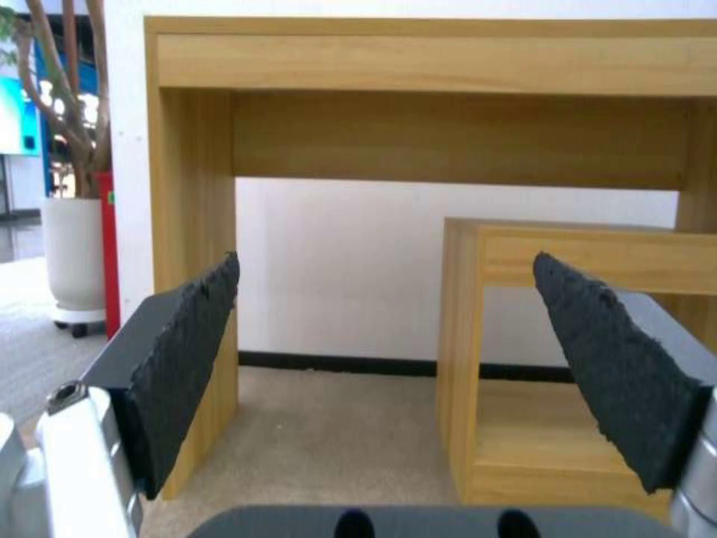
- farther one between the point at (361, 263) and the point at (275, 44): The point at (361, 263)
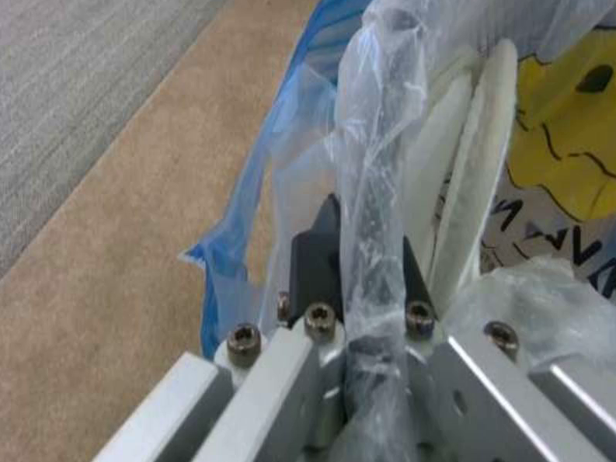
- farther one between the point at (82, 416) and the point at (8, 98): The point at (8, 98)
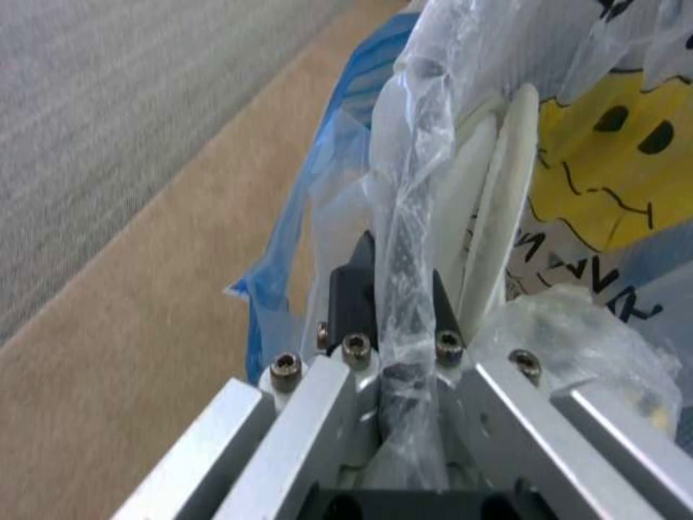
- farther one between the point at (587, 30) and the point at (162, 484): The point at (587, 30)
